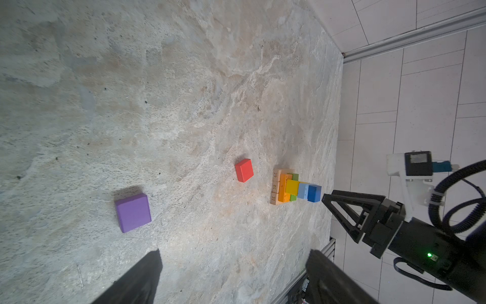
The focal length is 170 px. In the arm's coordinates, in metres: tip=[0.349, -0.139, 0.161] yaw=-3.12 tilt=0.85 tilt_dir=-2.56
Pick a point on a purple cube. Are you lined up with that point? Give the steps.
Purple cube: pixel (132, 207)
Spot straight below the gripper: (148, 205)
Gap right in the image ≈ -0.015 m
Gap up in the image ≈ 0.001 m
Image right, in the arm's axes = (cos(yaw), sin(yaw)) = (cos(-3.12), sin(-3.12)) = (-1.000, -0.022)
Image up, in the arm's axes = (-sin(yaw), cos(yaw)) = (0.022, -1.000)
Move = gap right × image right + gap up × image up = -0.015 × (-1.000, -0.022) + 0.001 × (0.022, -1.000) = (0.015, -0.001) m
Goal = tip + move = (0.349, -0.139) + (0.015, -0.001) = (0.364, -0.140) m
Distance to move = √(0.015² + (-0.001)²) = 0.015 m
Lined up (within 0.02 m)? 0.015 < 0.02, so yes
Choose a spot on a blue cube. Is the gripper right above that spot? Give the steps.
Blue cube: pixel (314, 189)
Spot straight below the gripper: (148, 205)
Gap right in the image ≈ 0.291 m
Gap up in the image ≈ -0.015 m, ignoring height (the point only appears above the landing spot because of the viewpoint)
Image right, in the arm's axes = (cos(yaw), sin(yaw)) = (cos(-3.12), sin(-3.12)) = (-1.000, -0.022)
Image up, in the arm's axes = (-sin(yaw), cos(yaw)) = (0.022, -1.000)
Move = gap right × image right + gap up × image up = 0.291 × (-1.000, -0.022) + (-0.015) × (0.022, -1.000) = (-0.291, 0.009) m
Goal = tip + move = (0.349, -0.139) + (-0.291, 0.009) = (0.058, -0.130) m
Distance to move = √((-0.291)² + 0.009²) = 0.291 m
Lined up (within 0.02 m)? 0.291 ≥ 0.02, so no
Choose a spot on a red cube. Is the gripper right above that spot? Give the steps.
Red cube: pixel (243, 167)
Spot straight below the gripper: (148, 205)
Gap right in the image ≈ 0.157 m
Gap up in the image ≈ 0.031 m
Image right, in the arm's axes = (cos(yaw), sin(yaw)) = (cos(-3.12), sin(-3.12)) = (-1.000, -0.022)
Image up, in the arm's axes = (-sin(yaw), cos(yaw)) = (0.022, -1.000)
Move = gap right × image right + gap up × image up = 0.157 × (-1.000, -0.022) + 0.031 × (0.022, -1.000) = (-0.156, -0.034) m
Goal = tip + move = (0.349, -0.139) + (-0.156, -0.034) = (0.193, -0.173) m
Distance to move = √((-0.156)² + (-0.034)²) = 0.160 m
Lined up (within 0.02 m)? 0.160 ≥ 0.02, so no
